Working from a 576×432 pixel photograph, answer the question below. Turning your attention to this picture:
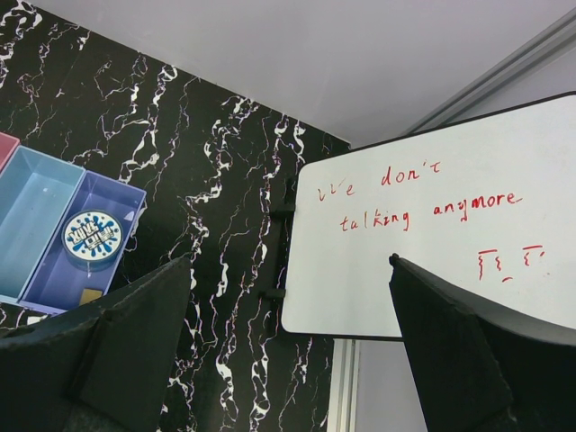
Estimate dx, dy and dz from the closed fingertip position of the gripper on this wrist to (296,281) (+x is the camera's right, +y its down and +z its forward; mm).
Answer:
(9, 75, 393)

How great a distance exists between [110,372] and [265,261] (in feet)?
1.616

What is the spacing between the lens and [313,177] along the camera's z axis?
23.93 inches

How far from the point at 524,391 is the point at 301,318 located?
461 mm

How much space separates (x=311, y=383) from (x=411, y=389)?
0.150 m

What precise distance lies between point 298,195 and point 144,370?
517mm

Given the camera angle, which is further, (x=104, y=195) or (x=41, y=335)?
(x=104, y=195)

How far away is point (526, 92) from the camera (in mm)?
490

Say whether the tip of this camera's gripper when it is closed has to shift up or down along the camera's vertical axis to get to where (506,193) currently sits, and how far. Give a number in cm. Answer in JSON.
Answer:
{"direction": "up", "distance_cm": 5.0}

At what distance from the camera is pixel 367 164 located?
553mm

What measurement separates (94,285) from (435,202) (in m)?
0.458

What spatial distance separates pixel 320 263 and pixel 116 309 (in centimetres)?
45.0

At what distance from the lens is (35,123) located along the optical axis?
1.597 feet

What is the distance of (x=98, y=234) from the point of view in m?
0.412

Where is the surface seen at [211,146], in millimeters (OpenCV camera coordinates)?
(-136, -125, 597)

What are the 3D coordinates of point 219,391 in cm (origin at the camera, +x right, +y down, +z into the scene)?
(-10.0, 23.8, 48.5)

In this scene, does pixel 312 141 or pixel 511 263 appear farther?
pixel 312 141

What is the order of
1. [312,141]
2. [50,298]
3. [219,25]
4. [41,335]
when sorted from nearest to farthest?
[41,335] → [50,298] → [219,25] → [312,141]

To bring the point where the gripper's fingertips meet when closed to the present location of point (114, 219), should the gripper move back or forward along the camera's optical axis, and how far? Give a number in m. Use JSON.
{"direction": "forward", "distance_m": 0.276}

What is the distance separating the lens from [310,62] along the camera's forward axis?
1.843 feet

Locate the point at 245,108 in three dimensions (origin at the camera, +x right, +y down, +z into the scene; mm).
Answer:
(-86, -206, 652)

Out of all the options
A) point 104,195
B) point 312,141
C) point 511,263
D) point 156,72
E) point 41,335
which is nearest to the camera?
point 41,335

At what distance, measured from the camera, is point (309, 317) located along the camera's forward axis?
0.504 m

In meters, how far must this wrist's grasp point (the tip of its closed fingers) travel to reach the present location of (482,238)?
0.347

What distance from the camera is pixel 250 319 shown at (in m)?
0.536

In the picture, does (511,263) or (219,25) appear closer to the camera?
(511,263)

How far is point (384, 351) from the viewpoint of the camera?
59.3 centimetres
